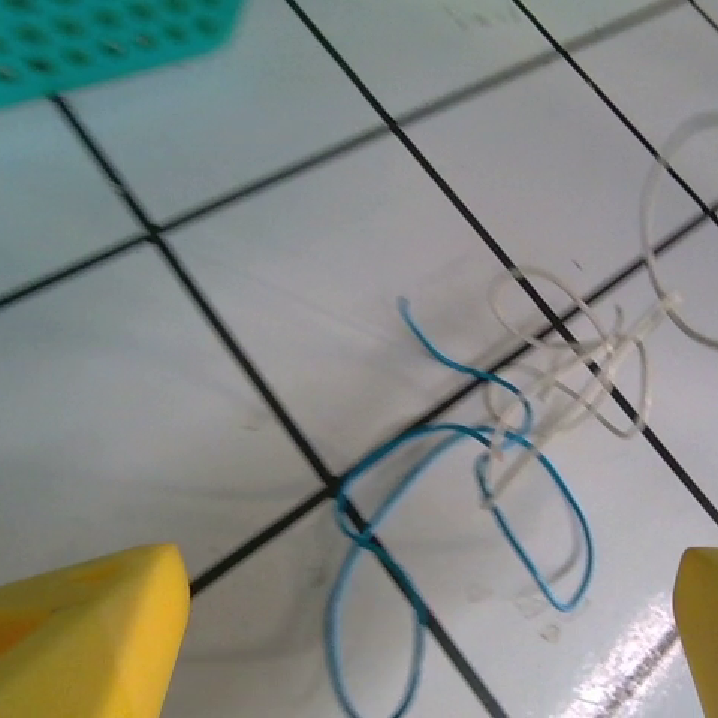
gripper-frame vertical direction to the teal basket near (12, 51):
Up.
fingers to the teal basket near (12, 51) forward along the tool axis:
12.0 cm.
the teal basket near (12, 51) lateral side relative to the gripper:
Left.
